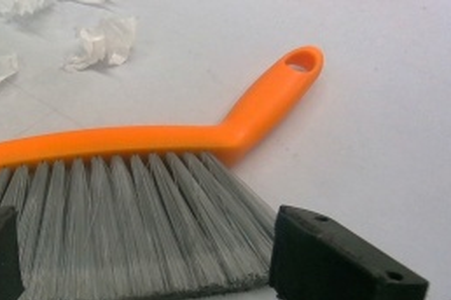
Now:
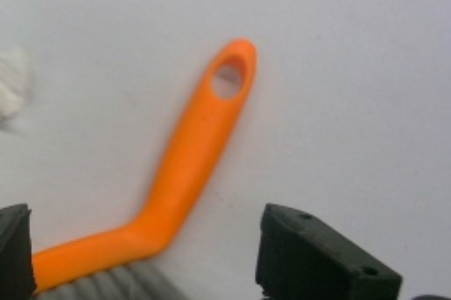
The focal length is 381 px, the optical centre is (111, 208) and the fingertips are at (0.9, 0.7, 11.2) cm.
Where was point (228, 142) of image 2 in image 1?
[296, 105]
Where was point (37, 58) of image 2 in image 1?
[141, 41]
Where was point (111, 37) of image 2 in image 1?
[202, 41]
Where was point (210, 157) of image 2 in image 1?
[281, 106]
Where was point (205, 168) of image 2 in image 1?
[275, 111]
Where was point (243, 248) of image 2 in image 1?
[305, 190]
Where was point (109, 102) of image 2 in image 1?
[194, 73]
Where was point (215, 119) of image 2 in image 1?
[288, 82]
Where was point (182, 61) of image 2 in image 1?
[260, 61]
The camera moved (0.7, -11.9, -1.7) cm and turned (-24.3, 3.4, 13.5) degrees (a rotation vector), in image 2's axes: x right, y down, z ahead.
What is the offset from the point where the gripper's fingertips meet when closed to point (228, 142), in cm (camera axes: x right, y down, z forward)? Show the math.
In image 1: (296, 105)
Lens distortion: small
Corrected for the turn = (296, 105) rotated by (24.3, -3.4, -13.5) degrees = (257, -151)
Parallax in y = -151 - 142 = -293 px
Pixels from centre = -151 - 208 = -359 px
Depth = (focal length * move down - pixels from centre * move ahead) / parallax = (381 * (-11.9) - (-359) * (-1.7)) / (-293) = (-4533.9 - 610.3) / (-293) = -5144.2 / (-293) = 17.6 cm
Right of the camera = (x - centre x) * depth / focal length = (228 - 111) * 17.6 / 381 = 5.4 cm
Down from the camera = (y - centre y) * depth / focal length = (142 - 208) * 17.6 / 381 = -3.0 cm
From the fingertips = (right, down, depth) - fingertips = (5.4, -3.0, 17.6) - (0.9, 0.7, 11.2) = (4.5, -3.7, 6.4) cm
Between the fingers? no
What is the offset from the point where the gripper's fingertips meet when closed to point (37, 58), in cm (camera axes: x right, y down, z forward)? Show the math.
In image 1: (141, 41)
Lens distortion: small
Corrected for the turn = (141, 41) rotated by (24.3, -3.4, -13.5) degrees = (47, -214)
Parallax in y = -214 - 58 = -272 px
Pixels from centre = -214 - 208 = -422 px
Depth = (focal length * move down - pixels from centre * move ahead) / parallax = (381 * (-11.9) - (-422) * (-1.7)) / (-272) = (-4533.9 - 717.4) / (-272) = -5251.3 / (-272) = 19.3 cm
Right of the camera = (x - centre x) * depth / focal length = (37 - 111) * 19.3 / 381 = -3.7 cm
Down from the camera = (y - centre y) * depth / focal length = (58 - 208) * 19.3 / 381 = -7.6 cm
From the fingertips = (right, down, depth) - fingertips = (-3.7, -7.6, 19.3) - (0.9, 0.7, 11.2) = (-4.6, -8.3, 8.1) cm
Between the fingers? no
